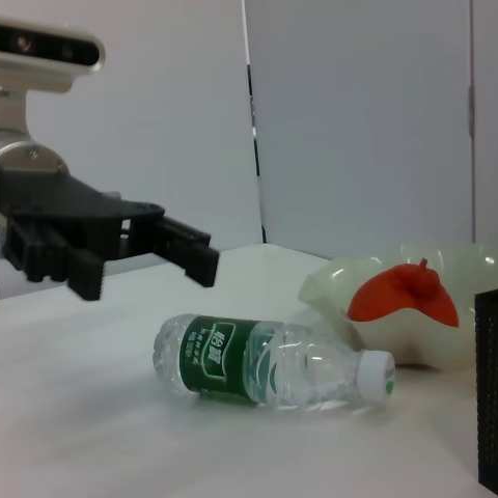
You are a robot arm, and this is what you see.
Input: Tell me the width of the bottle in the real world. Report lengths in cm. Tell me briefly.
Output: Around 5.7 centimeters across.
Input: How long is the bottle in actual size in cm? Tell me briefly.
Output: close to 17.7 centimeters
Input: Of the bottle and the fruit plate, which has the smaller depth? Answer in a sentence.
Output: Pretty sure it's the bottle.
